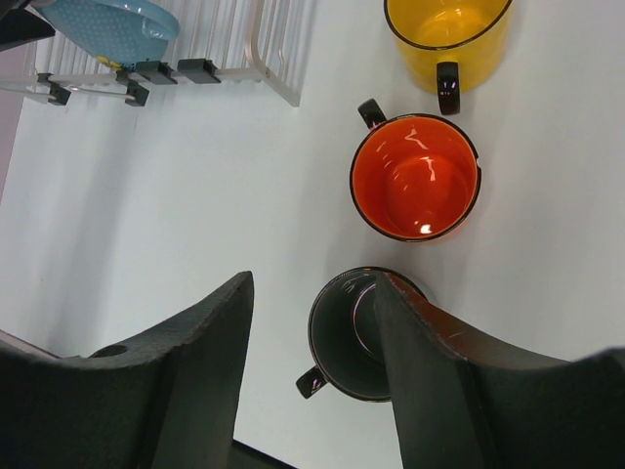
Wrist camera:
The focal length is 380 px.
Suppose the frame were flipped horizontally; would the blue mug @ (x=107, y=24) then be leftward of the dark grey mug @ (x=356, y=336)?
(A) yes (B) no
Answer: B
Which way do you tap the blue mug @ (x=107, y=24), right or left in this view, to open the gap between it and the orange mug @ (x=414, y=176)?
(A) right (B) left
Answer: B
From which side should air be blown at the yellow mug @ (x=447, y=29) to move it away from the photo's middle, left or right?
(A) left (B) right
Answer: A
